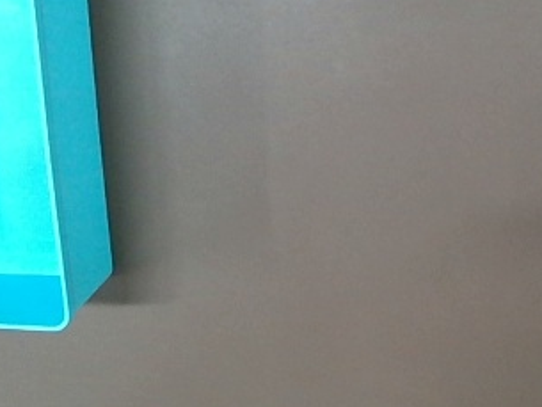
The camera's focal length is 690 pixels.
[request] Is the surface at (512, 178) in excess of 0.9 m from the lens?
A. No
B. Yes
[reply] A.
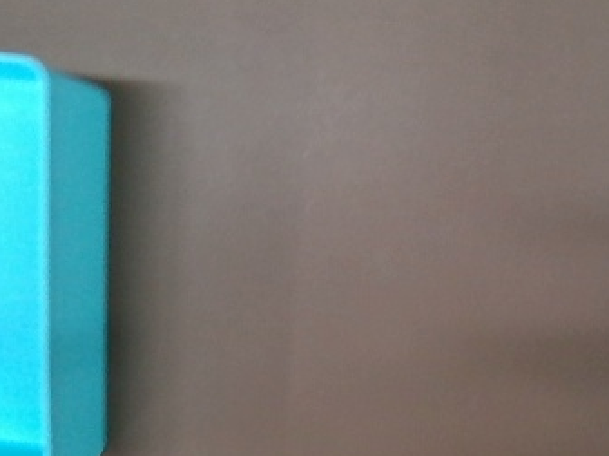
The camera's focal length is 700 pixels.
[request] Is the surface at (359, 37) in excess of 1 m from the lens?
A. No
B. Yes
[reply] A.
